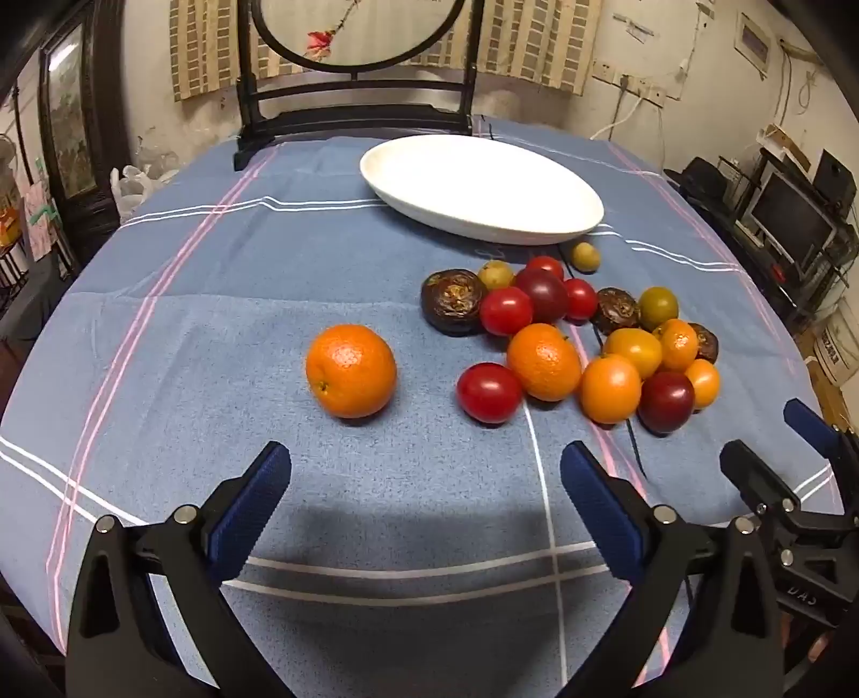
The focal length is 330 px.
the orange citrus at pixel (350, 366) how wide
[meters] 0.043 meters or so.
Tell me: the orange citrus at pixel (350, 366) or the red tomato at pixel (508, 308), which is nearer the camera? Closer: the orange citrus
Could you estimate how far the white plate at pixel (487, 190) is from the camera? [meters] It's roughly 0.333 meters from the lens.
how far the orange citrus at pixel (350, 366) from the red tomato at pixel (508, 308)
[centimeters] My estimate is 9.2 centimeters.
